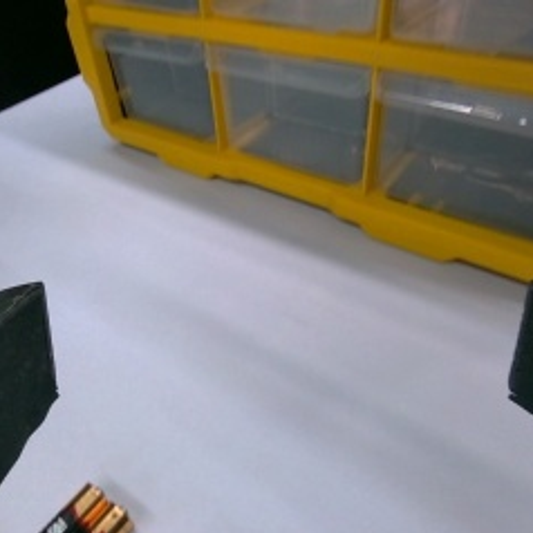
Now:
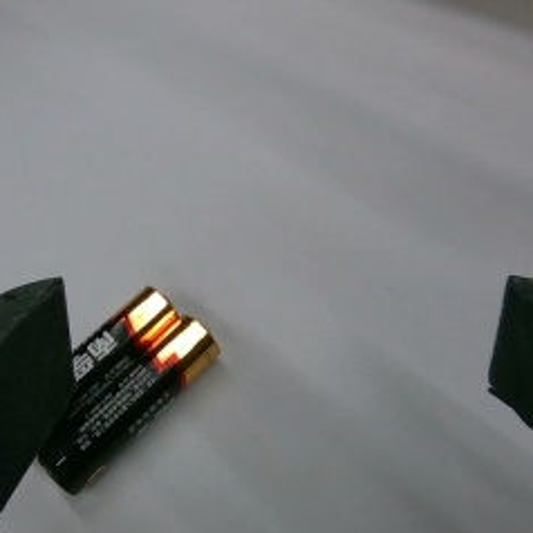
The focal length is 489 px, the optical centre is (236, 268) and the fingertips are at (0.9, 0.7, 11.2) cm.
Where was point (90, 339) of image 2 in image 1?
[49, 524]
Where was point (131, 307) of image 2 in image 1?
[76, 500]
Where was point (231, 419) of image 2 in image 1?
out of view
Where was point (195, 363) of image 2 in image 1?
out of view
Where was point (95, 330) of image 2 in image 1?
[53, 517]
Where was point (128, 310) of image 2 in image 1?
[74, 501]
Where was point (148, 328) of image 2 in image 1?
[87, 513]
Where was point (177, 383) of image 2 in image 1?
out of view
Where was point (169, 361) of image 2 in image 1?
out of view
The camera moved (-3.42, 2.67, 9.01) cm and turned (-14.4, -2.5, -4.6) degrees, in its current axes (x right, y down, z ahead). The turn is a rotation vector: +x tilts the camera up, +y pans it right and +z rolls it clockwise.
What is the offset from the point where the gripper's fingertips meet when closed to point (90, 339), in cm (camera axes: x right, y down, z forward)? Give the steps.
Match in image 1: (49, 524)
Lens distortion: small, but the point shifts too little to triangulate reliably
Depth ≈ 12.6 cm
Right of the camera = (x - centre x) · depth / focal length = (90 - 236) · 12.6 / 489 = -3.8 cm
Down from the camera = (y - centre y) · depth / focal length = (339 - 268) · 12.6 / 489 = 1.8 cm
From the fingertips = (right, down, depth) - fingertips = (-3.8, 1.8, 12.6) - (0.9, 0.7, 11.2) = (-4.7, 1.1, 1.4) cm
Is that point where the fingertips would close? maybe
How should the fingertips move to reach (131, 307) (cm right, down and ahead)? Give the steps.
Match in image 1: (76, 500)
Lens distortion: small
With the camera's turn undone = (76, 500) rotated by (14.4, 2.5, 4.6) degrees = (99, 350)
Parallax in y = 350 - 307 = 43 px
Pixels from centre = 350 - 268 = 82 px
Depth = (focal length · move down - pixels from centre · move ahead) / parallax = (489 · 2.67 - 82 · 9.01) / 43 = (1305.63 - 738.82) / 43 = 566.81 / 43 = 13.2 cm
Right of the camera = (x - centre x) · depth / focal length = (131 - 236) · 13.2 / 489 = -2.8 cm
Down from the camera = (y - centre y) · depth / focal length = (307 - 268) · 13.2 / 489 = 1.1 cm
From the fingertips = (right, down, depth) - fingertips = (-2.8, 1.1, 13.2) - (0.9, 0.7, 11.2) = (-3.7, 0.4, 2.0) cm
Is that point where the fingertips would close? no
